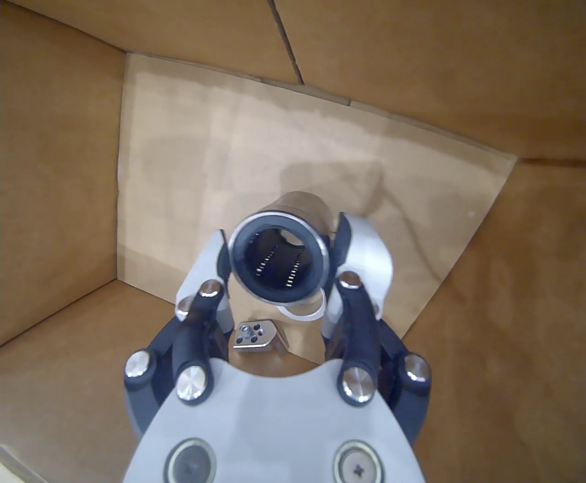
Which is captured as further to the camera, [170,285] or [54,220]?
[170,285]

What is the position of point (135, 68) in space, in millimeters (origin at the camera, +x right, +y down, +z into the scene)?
(-114, -132, 162)

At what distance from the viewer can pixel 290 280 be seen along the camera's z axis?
11.8 centimetres

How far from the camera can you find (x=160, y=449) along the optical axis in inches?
1.83

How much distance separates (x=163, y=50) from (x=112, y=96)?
0.061 metres

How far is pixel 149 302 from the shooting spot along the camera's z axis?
22.6 centimetres

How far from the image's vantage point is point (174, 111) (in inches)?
6.56

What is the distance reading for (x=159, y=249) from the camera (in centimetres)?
21.3

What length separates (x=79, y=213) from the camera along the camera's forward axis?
0.575ft

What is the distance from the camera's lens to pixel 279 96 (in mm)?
147

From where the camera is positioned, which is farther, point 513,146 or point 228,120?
point 228,120

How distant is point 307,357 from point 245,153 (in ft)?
0.639

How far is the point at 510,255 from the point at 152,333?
0.893 ft

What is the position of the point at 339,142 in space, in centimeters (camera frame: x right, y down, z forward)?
(3.9, -6.5, 14.9)

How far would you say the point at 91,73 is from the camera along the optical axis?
0.143 m

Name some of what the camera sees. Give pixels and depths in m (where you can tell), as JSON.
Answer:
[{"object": "small metal bracket", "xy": [255, 336], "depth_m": 0.198}, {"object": "metal cylinder", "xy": [279, 259]}, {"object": "box walls", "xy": [68, 160], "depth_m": 0.153}, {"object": "pale ring", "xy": [303, 312]}]

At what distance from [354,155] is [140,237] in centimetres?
20.8

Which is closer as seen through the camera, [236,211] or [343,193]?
[343,193]
